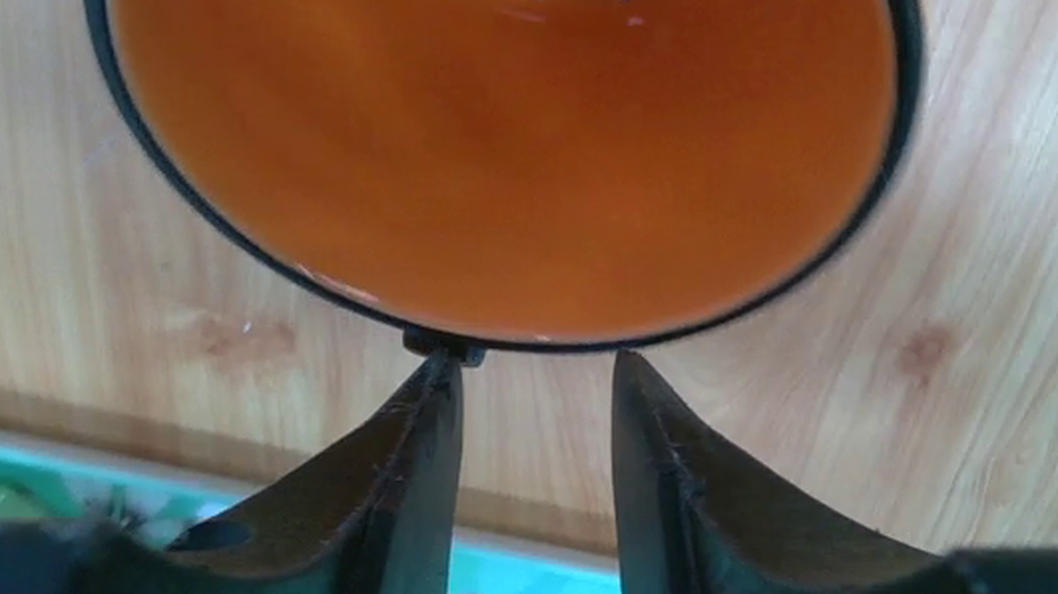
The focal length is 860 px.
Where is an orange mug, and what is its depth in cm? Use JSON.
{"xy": [509, 16], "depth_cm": 16.1}
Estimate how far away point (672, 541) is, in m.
0.077
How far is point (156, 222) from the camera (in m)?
0.203
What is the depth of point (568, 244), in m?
0.128
